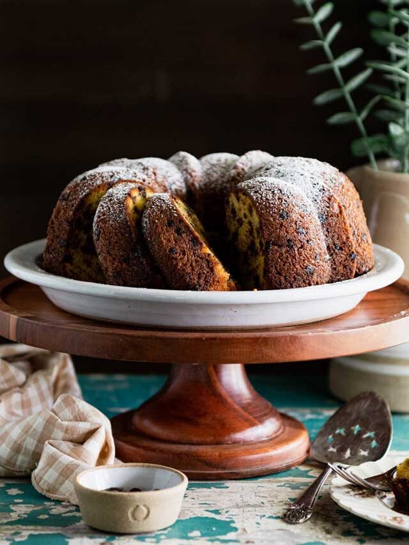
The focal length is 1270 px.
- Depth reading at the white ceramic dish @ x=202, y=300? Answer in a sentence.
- From where the picture was taken, the white ceramic dish @ x=202, y=300 is about 0.893 meters away.
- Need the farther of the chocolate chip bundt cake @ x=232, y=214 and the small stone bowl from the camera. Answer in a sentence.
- Depth comparison of the chocolate chip bundt cake @ x=232, y=214 and the small stone bowl: the farther is the chocolate chip bundt cake.
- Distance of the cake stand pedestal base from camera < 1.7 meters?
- Yes.
